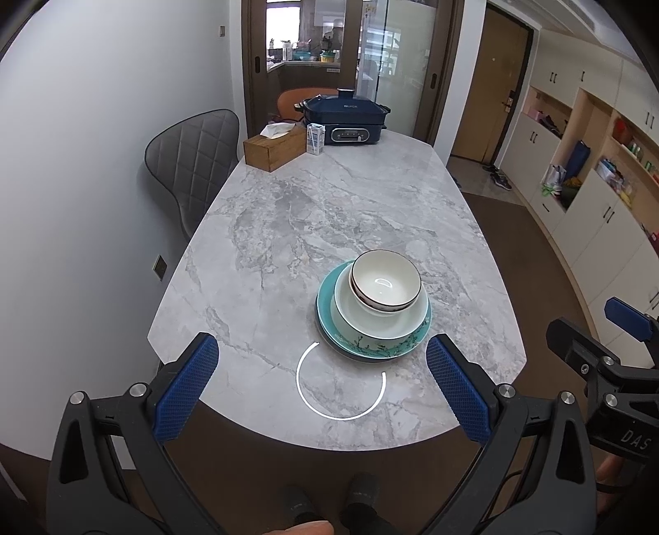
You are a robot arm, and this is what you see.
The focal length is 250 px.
[request] Work out how far point (402, 213) is from the camera's viewpoint. I need it in mm.
[reply] Roughly 757 mm.
[request] Work out how far point (238, 114) is from the camera's viewpoint. I need it in mm.
[reply] Roughly 1727 mm.
[request] Work out how far point (324, 220) is from the camera's viewpoint. I need it in mm.
[reply] Roughly 709 mm.
